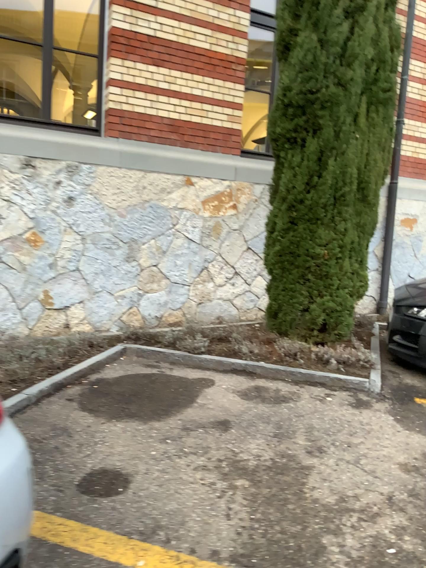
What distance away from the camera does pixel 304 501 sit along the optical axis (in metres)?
2.28

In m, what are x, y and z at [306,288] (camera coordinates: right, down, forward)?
(0.83, 0.09, 4.13)

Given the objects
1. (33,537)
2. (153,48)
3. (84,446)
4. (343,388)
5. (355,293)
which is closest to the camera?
(33,537)

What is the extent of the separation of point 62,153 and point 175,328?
6.63 ft

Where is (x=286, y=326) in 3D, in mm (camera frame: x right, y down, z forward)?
(678, 443, 4289)

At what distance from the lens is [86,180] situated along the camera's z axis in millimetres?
4605

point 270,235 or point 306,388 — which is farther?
point 270,235

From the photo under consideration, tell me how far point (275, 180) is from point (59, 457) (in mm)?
2842

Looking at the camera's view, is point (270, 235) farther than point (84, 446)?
Yes

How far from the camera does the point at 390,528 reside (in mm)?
2105

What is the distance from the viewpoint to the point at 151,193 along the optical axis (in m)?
4.91

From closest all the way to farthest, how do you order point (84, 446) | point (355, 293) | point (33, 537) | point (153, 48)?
1. point (33, 537)
2. point (84, 446)
3. point (355, 293)
4. point (153, 48)

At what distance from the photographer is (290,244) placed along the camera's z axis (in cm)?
411

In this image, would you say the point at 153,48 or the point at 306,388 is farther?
the point at 153,48

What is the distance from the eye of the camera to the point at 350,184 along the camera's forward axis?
400 centimetres

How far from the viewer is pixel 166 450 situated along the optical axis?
2693 mm

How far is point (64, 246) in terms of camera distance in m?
4.59

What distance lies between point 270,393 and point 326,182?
180 centimetres

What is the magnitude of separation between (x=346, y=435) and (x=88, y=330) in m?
2.60

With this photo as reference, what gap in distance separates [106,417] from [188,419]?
0.54 meters

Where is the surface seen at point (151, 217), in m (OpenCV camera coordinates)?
(-0.65, -0.64, 4.95)

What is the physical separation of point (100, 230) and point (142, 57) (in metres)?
1.84

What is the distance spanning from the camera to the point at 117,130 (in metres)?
4.78
